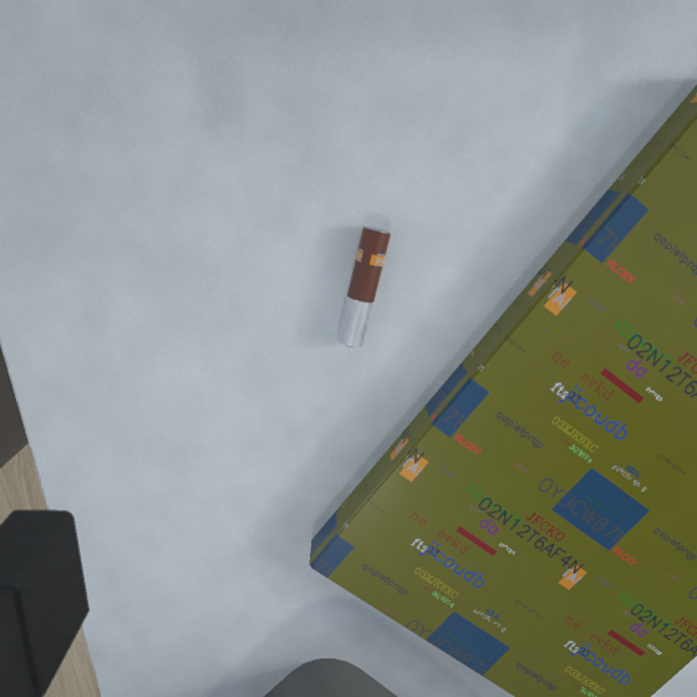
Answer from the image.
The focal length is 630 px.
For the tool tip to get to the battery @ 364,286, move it 0.4 cm left, 1.2 cm up and 13.8 cm forward.
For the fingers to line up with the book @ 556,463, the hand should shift 7.0 cm right.
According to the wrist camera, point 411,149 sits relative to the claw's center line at 5.9 cm up.
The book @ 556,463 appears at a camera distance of 24.1 cm.
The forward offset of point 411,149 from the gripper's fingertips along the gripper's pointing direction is 15.1 cm.
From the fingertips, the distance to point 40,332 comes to 19.7 cm.
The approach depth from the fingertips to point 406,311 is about 14.8 cm.
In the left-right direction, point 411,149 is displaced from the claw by 1.2 cm right.
